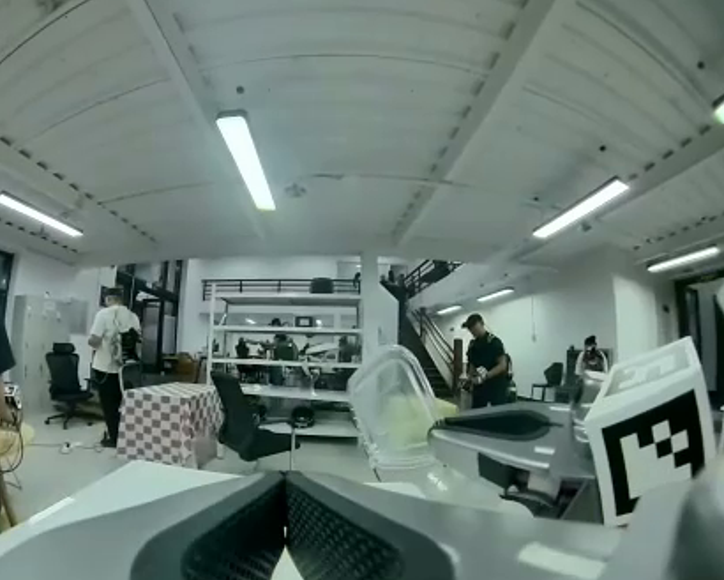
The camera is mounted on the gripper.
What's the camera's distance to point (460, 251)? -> ~4351 mm.
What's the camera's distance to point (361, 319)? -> ~3706 mm.
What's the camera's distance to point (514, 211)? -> ~3308 mm.
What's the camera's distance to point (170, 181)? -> ~2298 mm.
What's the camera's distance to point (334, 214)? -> ~3457 mm.
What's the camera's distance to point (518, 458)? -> ~146 mm.
